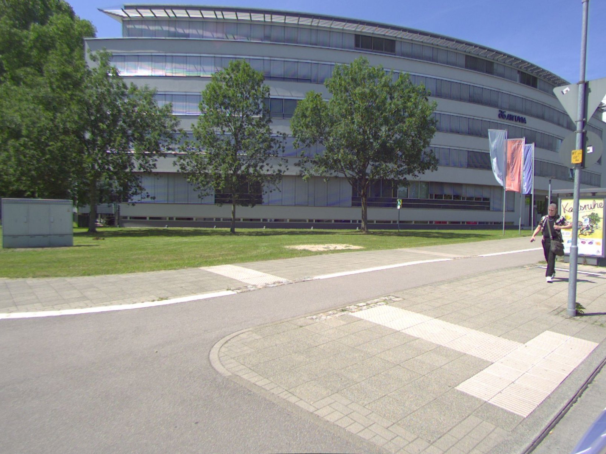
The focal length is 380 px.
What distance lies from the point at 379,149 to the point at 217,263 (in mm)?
14630

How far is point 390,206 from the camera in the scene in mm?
36123

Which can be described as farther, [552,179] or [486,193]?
[552,179]

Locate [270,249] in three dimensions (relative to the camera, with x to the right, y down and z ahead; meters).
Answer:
(-1.09, 0.74, 12.63)

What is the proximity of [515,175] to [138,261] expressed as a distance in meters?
27.9

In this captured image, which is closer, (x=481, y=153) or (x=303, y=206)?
(x=303, y=206)

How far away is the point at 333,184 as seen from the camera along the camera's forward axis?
114 ft

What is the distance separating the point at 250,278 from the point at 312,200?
88.3 feet

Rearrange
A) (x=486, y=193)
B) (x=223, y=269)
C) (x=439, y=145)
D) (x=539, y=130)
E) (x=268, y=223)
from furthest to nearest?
(x=539, y=130) → (x=486, y=193) → (x=439, y=145) → (x=268, y=223) → (x=223, y=269)

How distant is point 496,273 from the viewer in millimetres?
8972

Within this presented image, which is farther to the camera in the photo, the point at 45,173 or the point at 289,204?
the point at 289,204

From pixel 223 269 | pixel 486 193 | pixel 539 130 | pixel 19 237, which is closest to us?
pixel 223 269

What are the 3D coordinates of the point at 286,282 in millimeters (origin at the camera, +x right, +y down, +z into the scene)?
(-319, 1069, 7579)

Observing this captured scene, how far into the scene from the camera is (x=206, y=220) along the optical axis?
3395 centimetres

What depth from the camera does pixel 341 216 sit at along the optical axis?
3498cm

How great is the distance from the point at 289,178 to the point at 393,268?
83.9 ft

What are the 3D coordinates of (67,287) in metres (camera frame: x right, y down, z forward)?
(-4.24, 1.04, 6.92)

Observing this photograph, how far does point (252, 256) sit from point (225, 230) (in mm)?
17178

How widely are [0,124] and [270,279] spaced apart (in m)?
22.4

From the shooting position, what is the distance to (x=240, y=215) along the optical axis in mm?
33924

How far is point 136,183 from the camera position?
95.6 ft

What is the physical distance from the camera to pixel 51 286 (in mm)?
7022

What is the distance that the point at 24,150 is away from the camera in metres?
20.8
